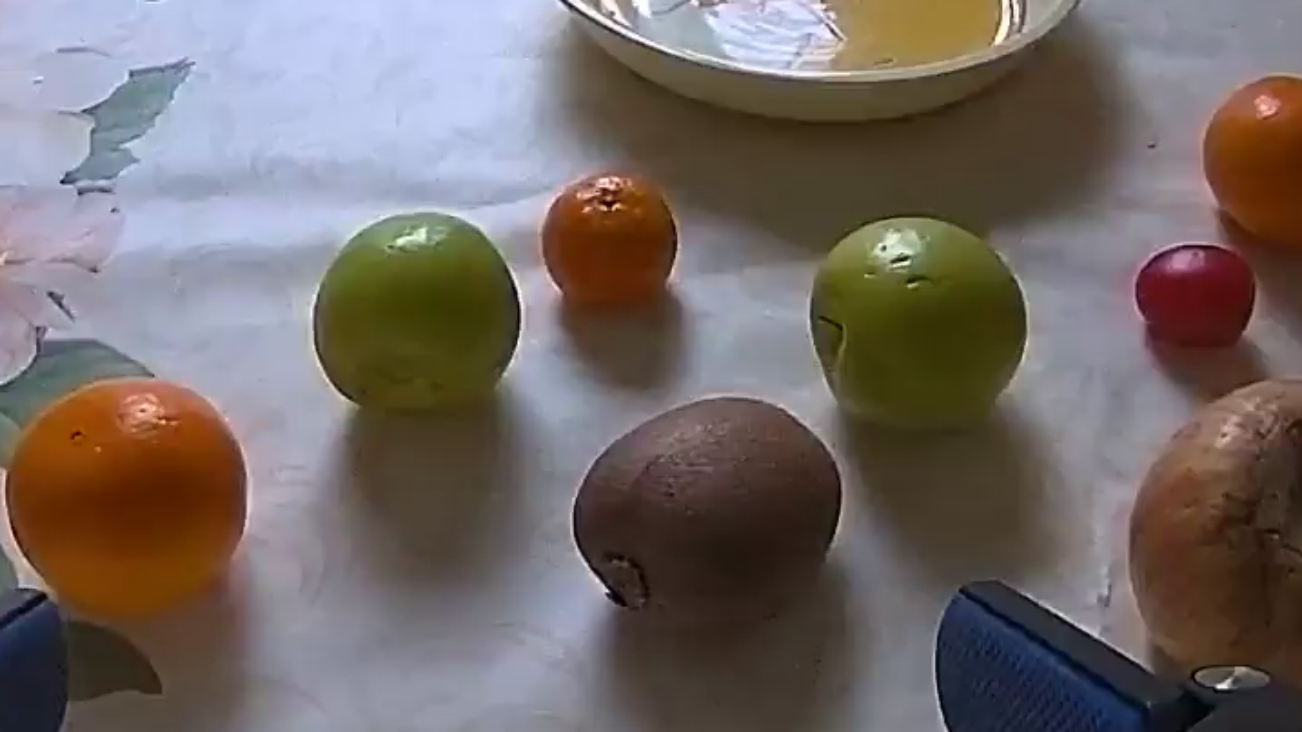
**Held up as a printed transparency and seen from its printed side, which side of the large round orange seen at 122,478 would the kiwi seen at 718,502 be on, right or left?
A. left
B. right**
B

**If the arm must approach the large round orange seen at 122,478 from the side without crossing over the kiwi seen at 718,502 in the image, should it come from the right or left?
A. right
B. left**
B

